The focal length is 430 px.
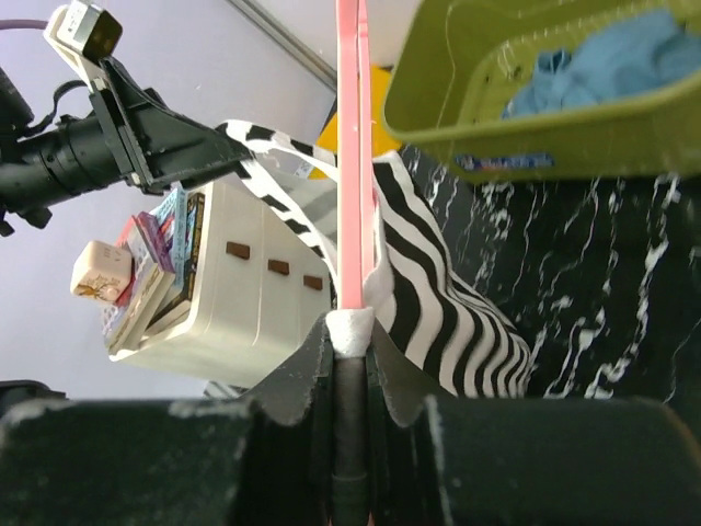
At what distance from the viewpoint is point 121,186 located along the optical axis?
76.5 cm

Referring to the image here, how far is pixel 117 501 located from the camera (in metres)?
0.029

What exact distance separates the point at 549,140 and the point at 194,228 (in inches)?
19.24

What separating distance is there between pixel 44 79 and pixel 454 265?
0.705m

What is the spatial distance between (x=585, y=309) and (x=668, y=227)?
11.8 centimetres

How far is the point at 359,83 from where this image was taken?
0.140 m

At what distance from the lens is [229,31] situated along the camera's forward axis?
0.851m

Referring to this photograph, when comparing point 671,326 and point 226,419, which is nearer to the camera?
point 226,419

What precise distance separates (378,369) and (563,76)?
0.506 metres

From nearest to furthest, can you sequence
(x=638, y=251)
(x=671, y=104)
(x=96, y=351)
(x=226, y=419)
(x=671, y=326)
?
(x=226, y=419), (x=671, y=104), (x=671, y=326), (x=638, y=251), (x=96, y=351)

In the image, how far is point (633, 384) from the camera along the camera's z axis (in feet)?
1.369

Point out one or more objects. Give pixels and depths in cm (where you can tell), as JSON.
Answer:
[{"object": "pink hanger", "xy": [351, 164]}, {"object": "sticker", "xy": [515, 161], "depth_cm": 50.3}]

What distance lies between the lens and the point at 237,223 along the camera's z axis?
0.673 m

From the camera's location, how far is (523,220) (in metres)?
0.563

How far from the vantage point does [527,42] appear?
0.630 metres

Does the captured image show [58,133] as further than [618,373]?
No

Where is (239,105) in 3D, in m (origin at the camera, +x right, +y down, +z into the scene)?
(-0.241, -0.338, 0.891)

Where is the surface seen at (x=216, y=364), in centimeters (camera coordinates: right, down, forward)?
(-21.4, 14.9, 66.0)
